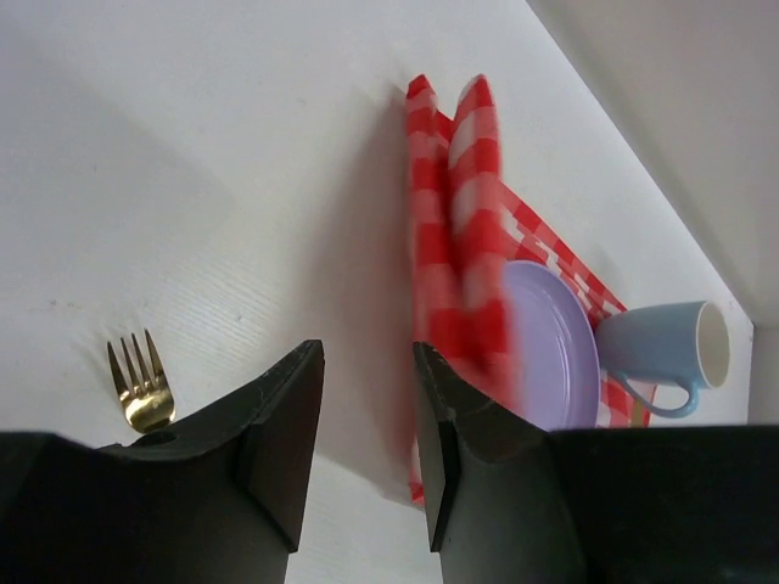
Query: In the camera image, which side of the blue mug, right or left, is the one farther from the gripper?
1: right
2: left
Result: 1
Query: To tow the blue mug closer to the centre of the photo, which side of it should the rope be tied to, left or right?
1: right
2: left
Result: 2
